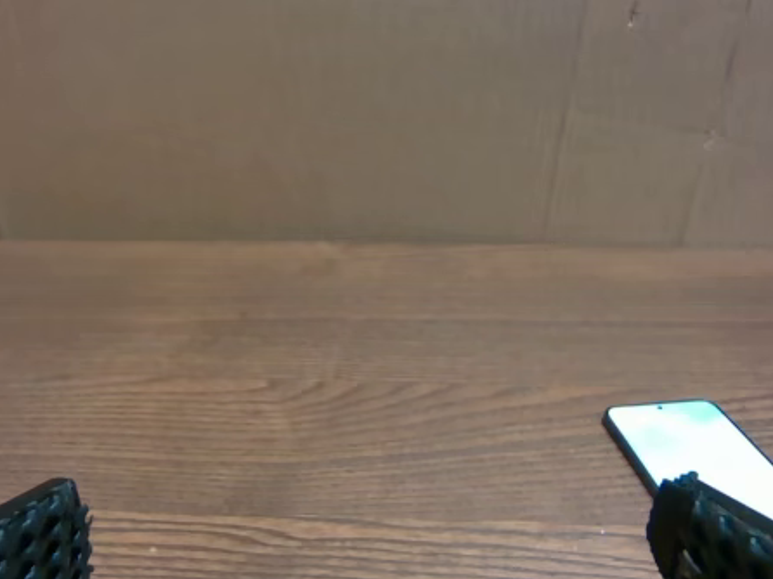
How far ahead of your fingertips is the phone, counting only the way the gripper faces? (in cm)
Approximately 19.7 cm
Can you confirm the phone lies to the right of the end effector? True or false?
True
